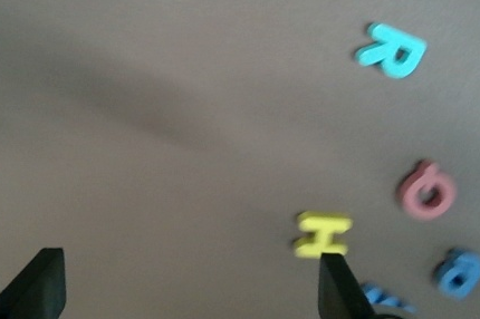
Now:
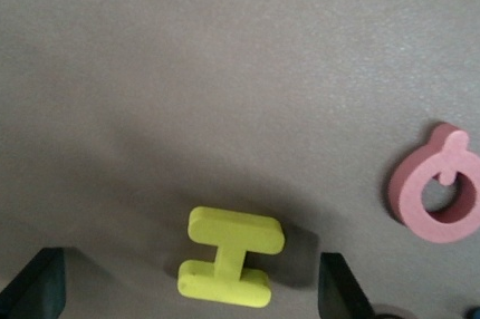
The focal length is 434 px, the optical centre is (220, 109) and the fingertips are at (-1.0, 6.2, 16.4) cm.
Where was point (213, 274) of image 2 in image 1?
[315, 243]
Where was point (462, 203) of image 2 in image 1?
[439, 198]
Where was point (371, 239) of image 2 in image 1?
[391, 219]
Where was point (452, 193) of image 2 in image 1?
[433, 193]
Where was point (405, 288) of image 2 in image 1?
[411, 242]
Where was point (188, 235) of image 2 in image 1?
[297, 227]
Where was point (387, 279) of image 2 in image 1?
[401, 238]
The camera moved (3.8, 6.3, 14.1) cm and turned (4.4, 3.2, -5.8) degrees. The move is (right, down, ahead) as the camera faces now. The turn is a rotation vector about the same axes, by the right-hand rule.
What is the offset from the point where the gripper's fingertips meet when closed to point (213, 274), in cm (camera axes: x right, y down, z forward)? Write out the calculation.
Match in image 1: (315, 243)
Lens distortion: small
Corrected for the turn = (315, 243) rotated by (-4.4, -3.2, 5.8) degrees = (276, 287)
Shift in x = 276 - 213 = 63 px
Pixels from centre = 276 - 220 = 56 px
Depth = (focal length * move right - pixels from centre * move ahead) / shift = (434 * 3.8 - 56 * 14.1) / 63 = (1649.2 - 789.6) / 63 = 859.6 / 63 = 13.6 cm
Right of the camera = (x - centre x) * depth / focal length = (213 - 220) * 13.6 / 434 = -0.2 cm
Down from the camera = (y - centre y) * depth / focal length = (274 - 109) * 13.6 / 434 = 5.2 cm
Offset = (right, down, depth) - fingertips = (-0.2, 5.2, 13.6) - (-1.0, 6.2, 16.4) = (0.8, -1.0, -2.8) cm
Between the fingers? maybe
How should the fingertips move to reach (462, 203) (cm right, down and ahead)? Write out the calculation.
Match in image 1: (439, 198)
Lens distortion: small
Corrected for the turn = (439, 198) rotated by (-4.4, -3.2, 5.8) degrees = (402, 251)
Shift in x = 402 - 462 = -60 px
Pixels from centre = 402 - 220 = 182 px
Depth = (focal length * move right - pixels from centre * move ahead) / shift = (434 * 3.8 - 182 * 14.1) / (-60) = (1649.2 - 2566.2) / (-60) = -917 / (-60) = 15.3 cm
Right of the camera = (x - centre x) * depth / focal length = (462 - 220) * 15.3 / 434 = 8.5 cm
Down from the camera = (y - centre y) * depth / focal length = (203 - 109) * 15.3 / 434 = 3.3 cm
Offset = (right, down, depth) - fingertips = (8.5, 3.3, 15.3) - (-1.0, 6.2, 16.4) = (9.5, -2.9, -1.1) cm
Between the fingers? no
